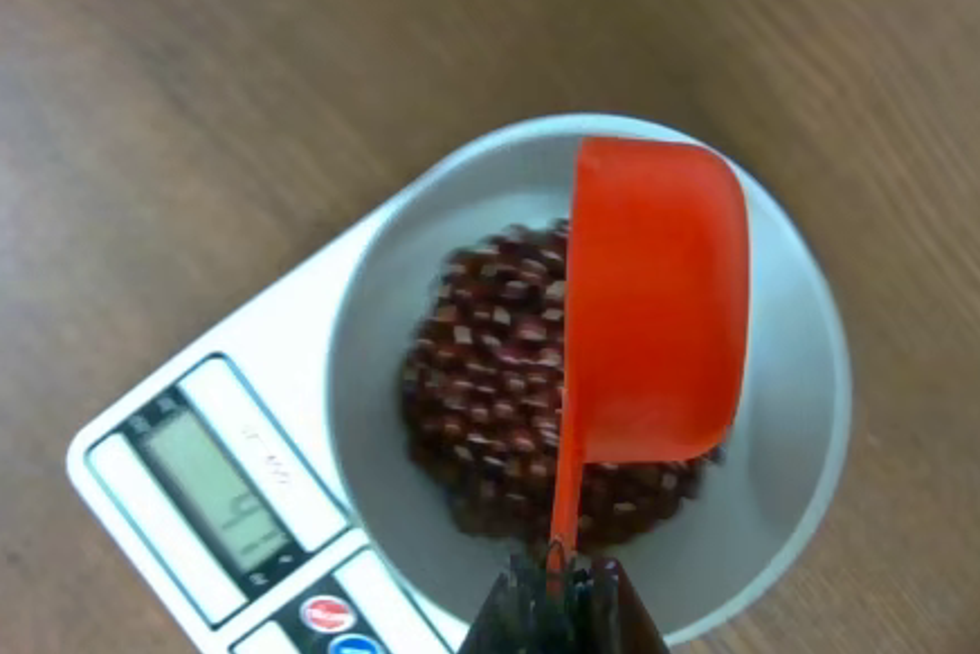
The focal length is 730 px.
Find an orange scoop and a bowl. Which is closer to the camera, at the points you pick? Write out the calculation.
Orange scoop: at (655, 338), depth ≈ 11.2 cm
Bowl: at (704, 562), depth ≈ 18.4 cm
Depths: 11.2 < 18.4
Closer: orange scoop
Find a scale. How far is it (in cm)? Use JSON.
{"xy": [201, 461], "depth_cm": 22.0}
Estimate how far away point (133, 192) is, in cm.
24.3
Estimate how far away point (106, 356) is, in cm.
23.8
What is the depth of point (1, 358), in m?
0.23
